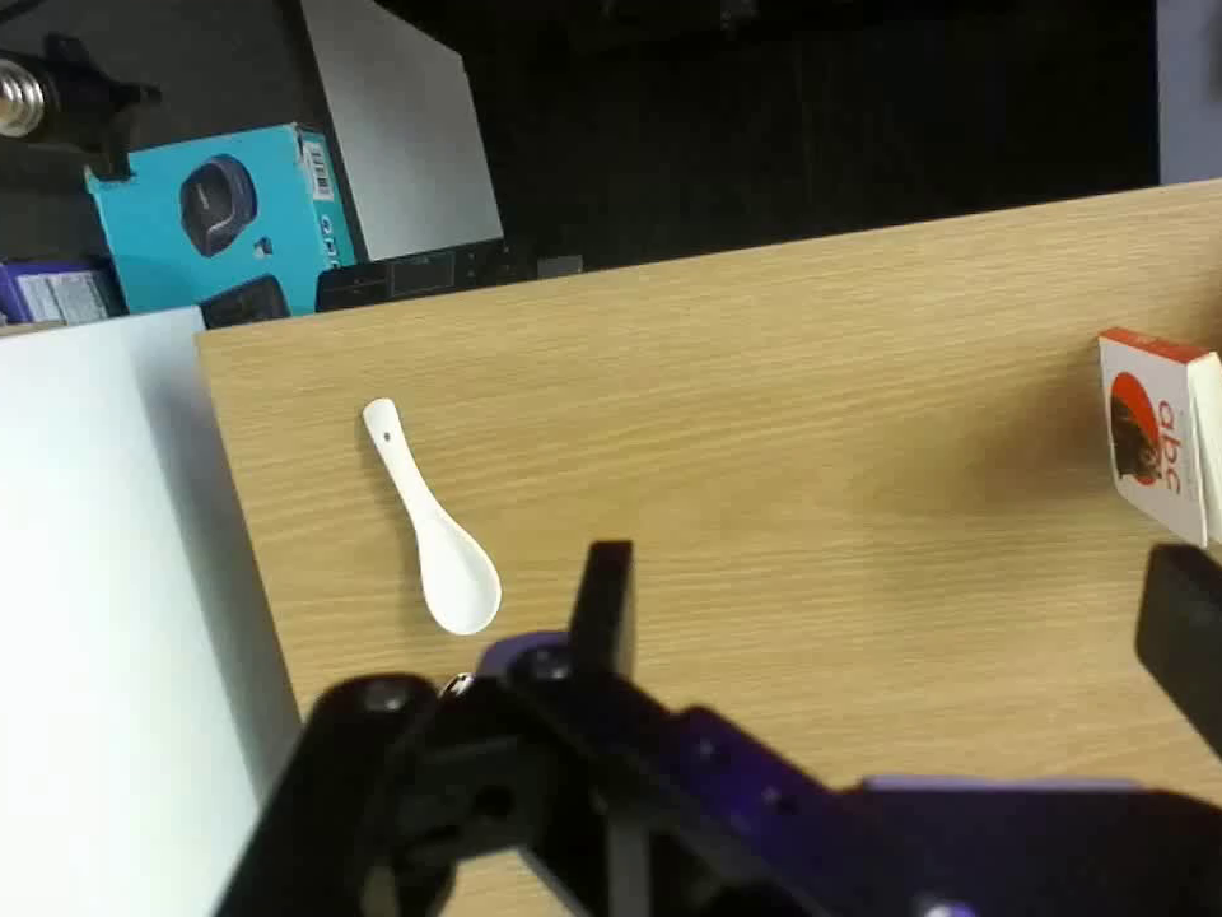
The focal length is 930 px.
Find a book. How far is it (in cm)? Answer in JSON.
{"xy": [1186, 460], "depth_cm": 43.2}
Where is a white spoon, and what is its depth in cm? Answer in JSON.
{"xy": [457, 568], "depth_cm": 54.9}
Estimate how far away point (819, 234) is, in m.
1.329
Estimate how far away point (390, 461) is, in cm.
53.3
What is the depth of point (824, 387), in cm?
52.2
